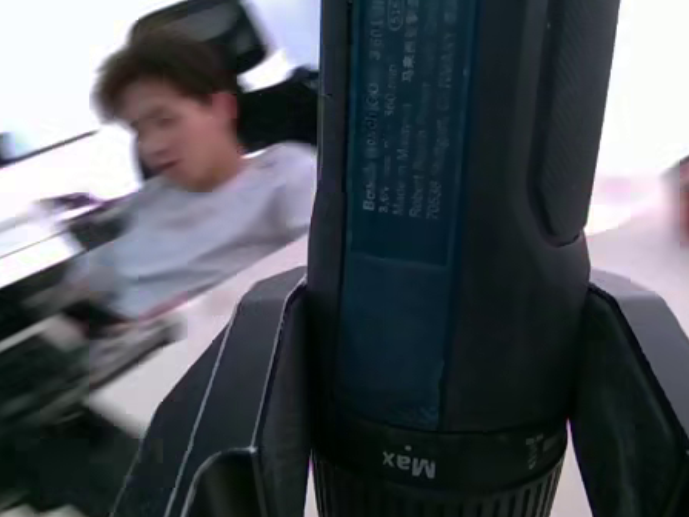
Say the depth of the point at (317,231). Use m. Reply in plain English.
It's 0.078 m away.
How far off is the point at (554,197) from whoever took this picture (m)? Reply in plain English.
Depth: 0.067 m.
The point at (203,434) — depth (m)? Reply in plain English.
About 0.061 m.
How far does the camera sit from the point at (471,234) (m)? Reply in plain English.
Its depth is about 0.066 m.
At what distance from the camera does the point at (440,56) appear (m)? Reply in plain English.
It's roughly 0.062 m from the lens.
